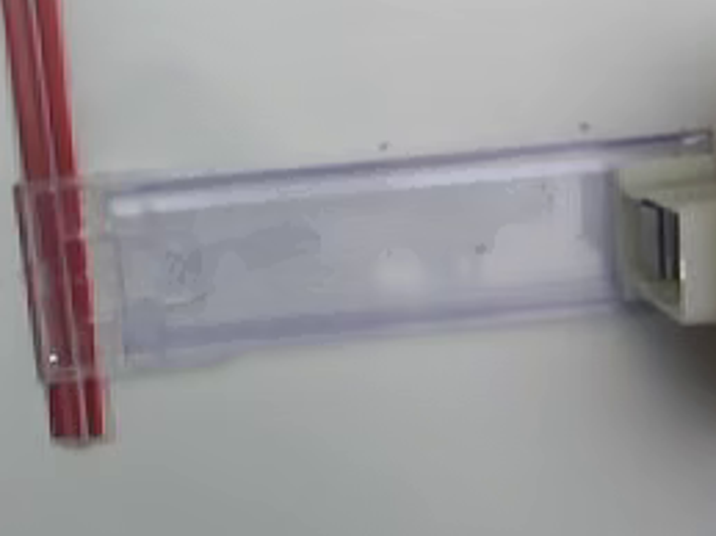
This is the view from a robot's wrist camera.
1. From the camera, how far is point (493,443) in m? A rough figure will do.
0.27 meters
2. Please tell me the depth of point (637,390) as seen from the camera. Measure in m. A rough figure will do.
0.27 meters
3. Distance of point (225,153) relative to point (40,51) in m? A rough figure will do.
0.04 meters
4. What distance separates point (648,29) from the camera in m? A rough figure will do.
0.26 meters
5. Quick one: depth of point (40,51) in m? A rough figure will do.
0.25 meters
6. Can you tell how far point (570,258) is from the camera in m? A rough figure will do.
0.26 meters
